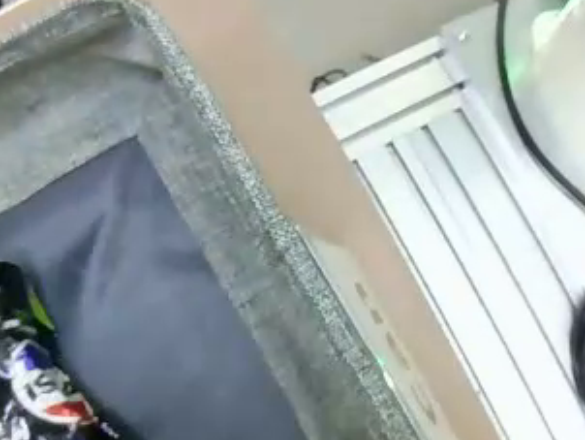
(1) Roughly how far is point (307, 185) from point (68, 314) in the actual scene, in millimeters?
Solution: 135 mm.
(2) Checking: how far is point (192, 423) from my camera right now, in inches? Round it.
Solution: 12 in.
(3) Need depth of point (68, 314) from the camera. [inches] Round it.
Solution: 13 in.
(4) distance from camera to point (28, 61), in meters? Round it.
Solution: 0.31 m.
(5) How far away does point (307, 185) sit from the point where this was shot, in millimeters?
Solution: 354 mm.
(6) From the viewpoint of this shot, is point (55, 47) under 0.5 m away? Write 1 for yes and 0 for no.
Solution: 1
